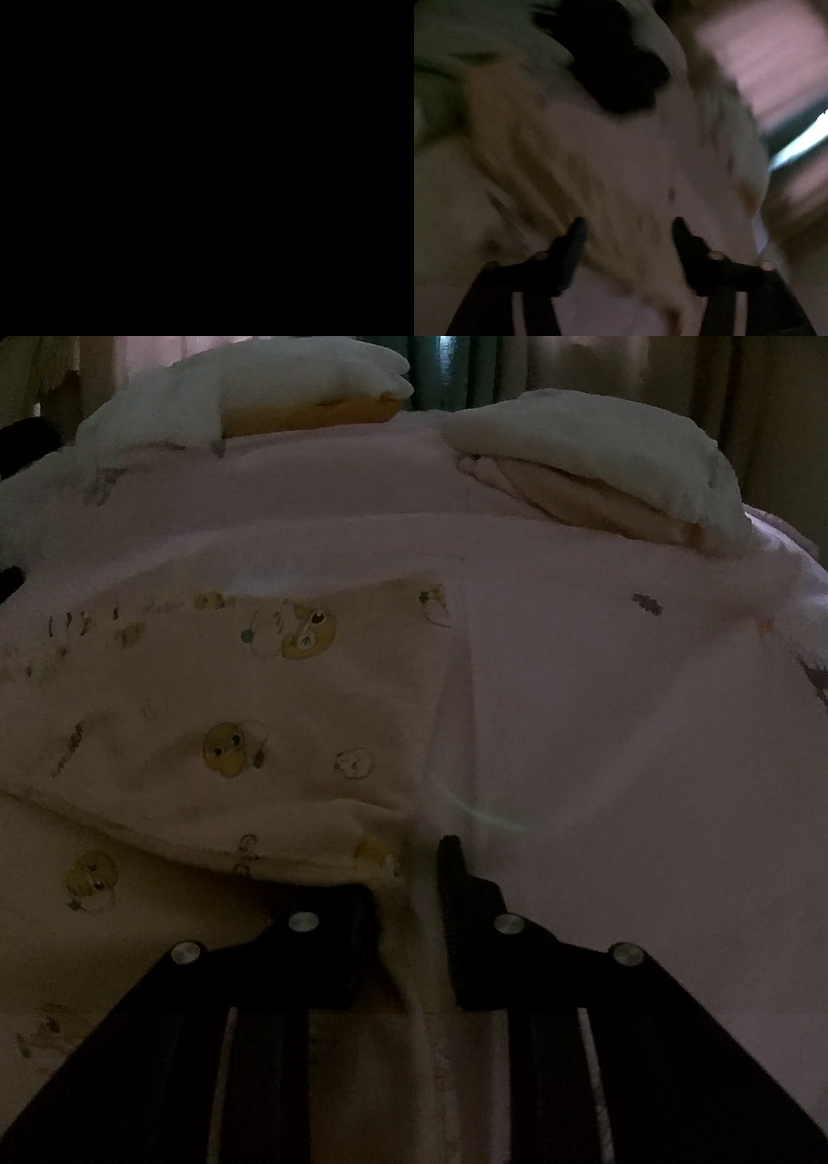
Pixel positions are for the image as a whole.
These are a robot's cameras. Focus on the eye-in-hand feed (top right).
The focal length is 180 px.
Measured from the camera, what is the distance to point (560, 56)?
229 mm

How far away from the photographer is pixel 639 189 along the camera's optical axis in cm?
27.7

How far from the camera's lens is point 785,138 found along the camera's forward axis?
0.953m

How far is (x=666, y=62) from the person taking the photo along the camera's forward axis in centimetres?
62.5

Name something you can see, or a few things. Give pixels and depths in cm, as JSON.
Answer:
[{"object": "black cloth", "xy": [614, 58], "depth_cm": 33.1}]

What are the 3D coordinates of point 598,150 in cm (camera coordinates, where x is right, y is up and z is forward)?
(-3.1, 2.4, 25.2)

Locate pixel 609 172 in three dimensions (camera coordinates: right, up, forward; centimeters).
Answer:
(-1.5, -0.6, 24.7)

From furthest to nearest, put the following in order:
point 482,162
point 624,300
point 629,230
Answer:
point 629,230
point 624,300
point 482,162

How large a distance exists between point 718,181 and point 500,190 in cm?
61.6

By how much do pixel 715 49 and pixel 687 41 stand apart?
250mm

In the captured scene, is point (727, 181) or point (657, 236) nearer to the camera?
point (657, 236)

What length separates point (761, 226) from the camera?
3.280 ft

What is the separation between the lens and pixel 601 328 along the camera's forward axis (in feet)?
0.393

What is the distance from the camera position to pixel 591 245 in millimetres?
170

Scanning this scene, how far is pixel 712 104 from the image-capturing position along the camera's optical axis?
1.971 feet

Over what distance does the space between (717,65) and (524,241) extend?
5.305ft

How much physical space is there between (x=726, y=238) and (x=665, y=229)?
1.240 feet

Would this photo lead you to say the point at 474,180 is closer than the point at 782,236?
Yes
